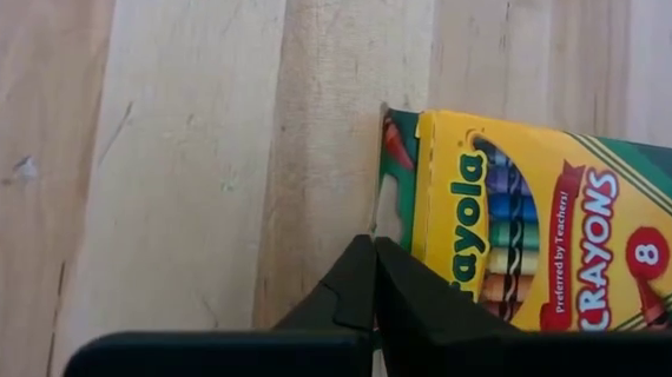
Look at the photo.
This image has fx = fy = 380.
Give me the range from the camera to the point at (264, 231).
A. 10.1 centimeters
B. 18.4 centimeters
A
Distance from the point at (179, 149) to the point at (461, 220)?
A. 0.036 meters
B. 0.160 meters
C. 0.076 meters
C
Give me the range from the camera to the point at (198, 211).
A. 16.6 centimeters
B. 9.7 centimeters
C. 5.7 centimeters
B
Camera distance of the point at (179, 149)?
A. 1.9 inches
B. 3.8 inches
B
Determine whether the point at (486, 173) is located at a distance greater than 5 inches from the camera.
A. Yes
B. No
B
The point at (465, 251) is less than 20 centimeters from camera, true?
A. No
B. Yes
B
